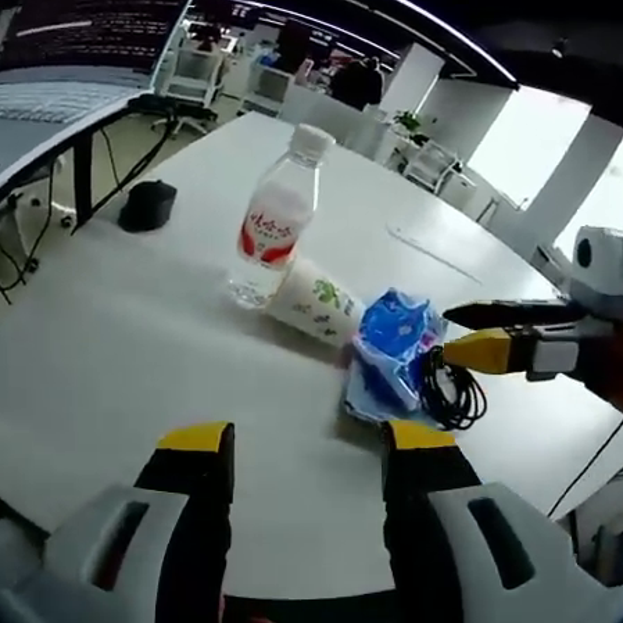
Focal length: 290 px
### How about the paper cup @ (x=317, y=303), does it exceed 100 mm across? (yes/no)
No.

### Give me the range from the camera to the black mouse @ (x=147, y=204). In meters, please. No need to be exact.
0.28 m.

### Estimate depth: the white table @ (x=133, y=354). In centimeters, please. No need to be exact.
20 cm.

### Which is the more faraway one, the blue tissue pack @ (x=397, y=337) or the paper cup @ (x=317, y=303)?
The blue tissue pack.

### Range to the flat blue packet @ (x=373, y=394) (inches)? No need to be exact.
10 in.

